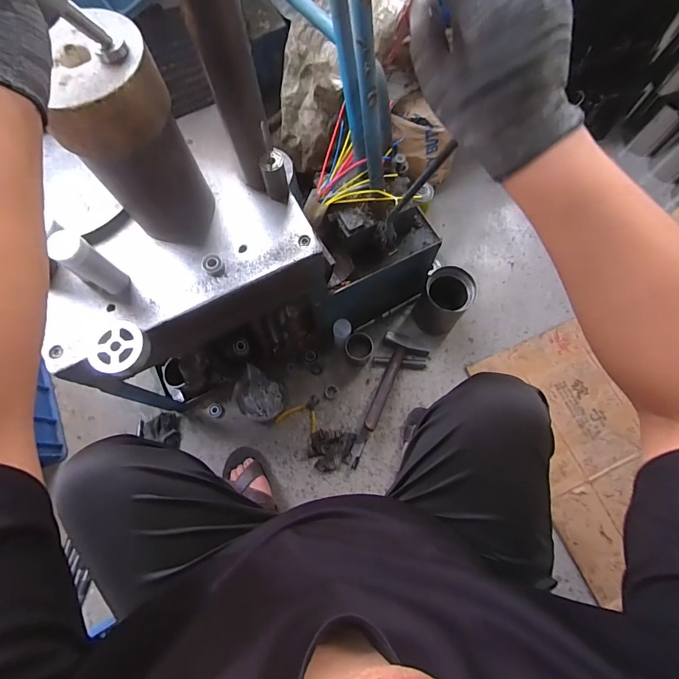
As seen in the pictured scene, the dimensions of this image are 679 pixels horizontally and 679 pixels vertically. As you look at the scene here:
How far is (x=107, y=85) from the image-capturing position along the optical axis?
38.8 centimetres

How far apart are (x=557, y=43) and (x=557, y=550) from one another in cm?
98.9

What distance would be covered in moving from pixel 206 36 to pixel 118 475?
536 mm

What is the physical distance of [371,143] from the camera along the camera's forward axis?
1.976 feet

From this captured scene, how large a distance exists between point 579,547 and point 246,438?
0.809 m

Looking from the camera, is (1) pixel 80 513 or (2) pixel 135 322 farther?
(2) pixel 135 322

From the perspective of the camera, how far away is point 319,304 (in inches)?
31.87

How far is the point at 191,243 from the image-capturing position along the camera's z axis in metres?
0.620

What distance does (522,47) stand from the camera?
0.760 feet

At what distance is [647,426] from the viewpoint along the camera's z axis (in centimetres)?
30.2

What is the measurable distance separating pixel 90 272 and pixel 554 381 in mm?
1047

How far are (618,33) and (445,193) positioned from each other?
23.30 inches

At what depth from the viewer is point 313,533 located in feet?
1.316

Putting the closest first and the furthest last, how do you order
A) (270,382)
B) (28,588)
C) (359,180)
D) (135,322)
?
1. (28,588)
2. (135,322)
3. (359,180)
4. (270,382)

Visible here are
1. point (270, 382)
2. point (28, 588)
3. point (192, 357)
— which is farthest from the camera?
point (270, 382)

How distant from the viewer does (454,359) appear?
101.1 centimetres

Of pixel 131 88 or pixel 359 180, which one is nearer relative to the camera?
pixel 131 88

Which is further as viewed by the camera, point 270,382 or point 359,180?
point 270,382

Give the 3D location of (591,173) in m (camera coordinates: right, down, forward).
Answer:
(0.174, -0.115, 0.256)

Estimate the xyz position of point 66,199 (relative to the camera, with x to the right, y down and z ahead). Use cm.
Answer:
(-44.7, -22.9, 60.9)

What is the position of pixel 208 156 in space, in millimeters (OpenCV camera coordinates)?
(-236, -331, 672)

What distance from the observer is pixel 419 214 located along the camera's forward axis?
33.25 inches

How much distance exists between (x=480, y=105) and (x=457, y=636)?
1.207ft
